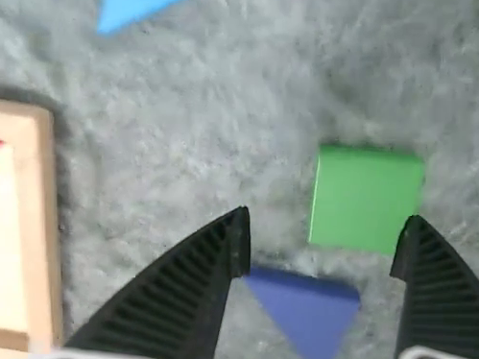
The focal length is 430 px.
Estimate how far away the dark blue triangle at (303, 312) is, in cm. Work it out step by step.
Actual span ≈ 3.3 cm
Opposite edges: (281, 329), (342, 283)
Apparent span = sqrt((342 - 281)^2 + (329 - 283)^2) = 76 px
Distance from the camera = focal length * actual span / apparent span = 430 * 3.3 / 76 = 18.7 cm
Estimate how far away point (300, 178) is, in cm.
15.9
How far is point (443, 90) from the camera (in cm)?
14.2
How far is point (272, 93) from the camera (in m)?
0.145
